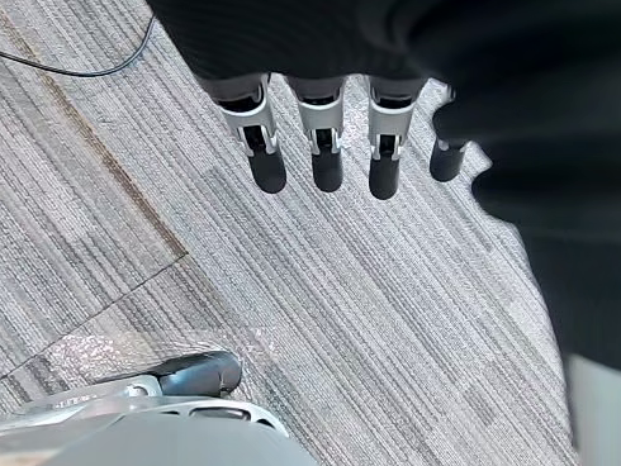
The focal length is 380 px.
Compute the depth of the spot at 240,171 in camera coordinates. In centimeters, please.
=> I'd estimate 57.7 centimeters.
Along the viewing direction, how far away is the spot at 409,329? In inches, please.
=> Approximately 22.9 inches.
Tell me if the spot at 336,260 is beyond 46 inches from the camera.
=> no
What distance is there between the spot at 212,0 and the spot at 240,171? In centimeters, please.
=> roughly 51.7 centimeters
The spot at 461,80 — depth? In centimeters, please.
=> 6.0 centimeters from the camera.
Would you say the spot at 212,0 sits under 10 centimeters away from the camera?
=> yes
